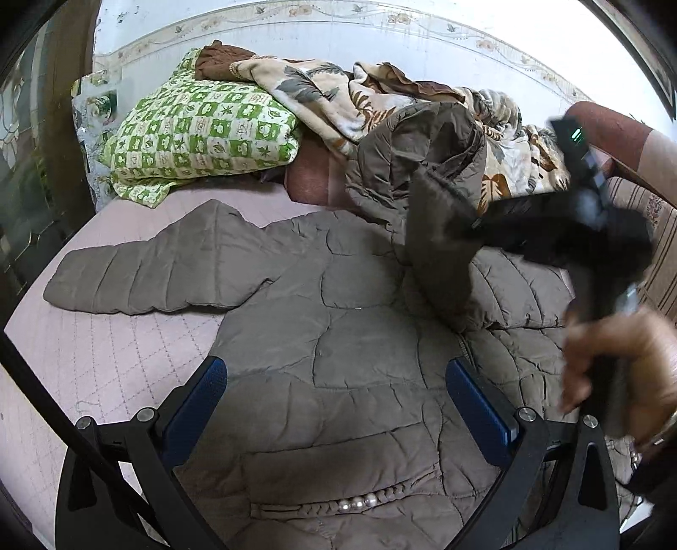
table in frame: no
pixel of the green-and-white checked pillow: (203,127)
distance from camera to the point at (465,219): 20 cm
